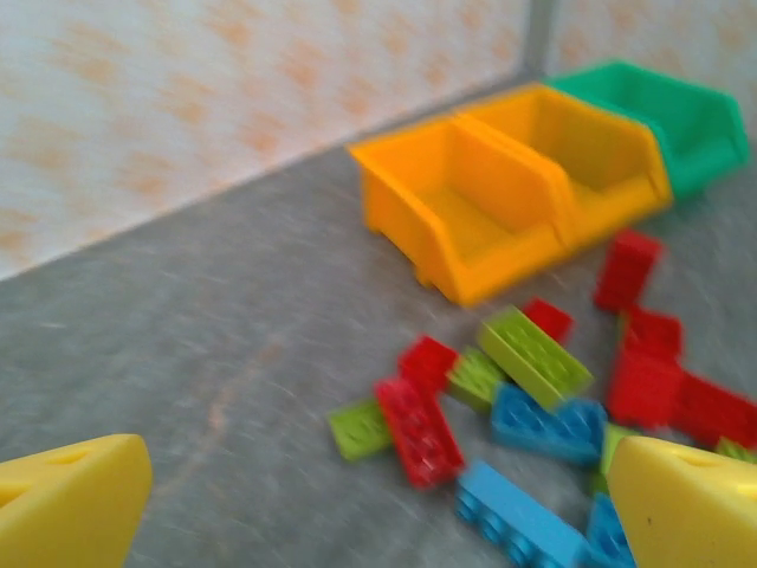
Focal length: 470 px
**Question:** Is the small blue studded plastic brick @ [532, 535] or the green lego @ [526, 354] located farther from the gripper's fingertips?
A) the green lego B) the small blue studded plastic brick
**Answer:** A)

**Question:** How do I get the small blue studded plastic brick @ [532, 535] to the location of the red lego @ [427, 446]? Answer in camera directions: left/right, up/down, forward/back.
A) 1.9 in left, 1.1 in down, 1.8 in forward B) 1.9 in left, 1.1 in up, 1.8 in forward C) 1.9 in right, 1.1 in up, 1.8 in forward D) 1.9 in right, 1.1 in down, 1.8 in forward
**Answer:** B)

